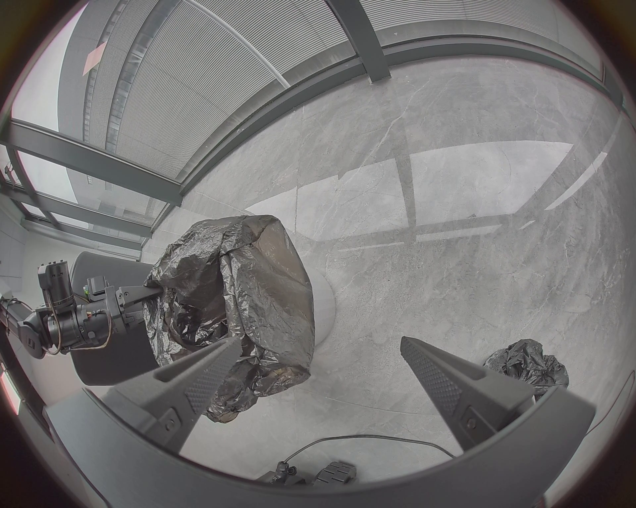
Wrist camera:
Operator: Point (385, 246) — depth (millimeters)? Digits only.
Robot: 302
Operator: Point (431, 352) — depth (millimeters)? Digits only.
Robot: 65
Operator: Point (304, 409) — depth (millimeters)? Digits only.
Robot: 317
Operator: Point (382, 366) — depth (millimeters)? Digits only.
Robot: 262
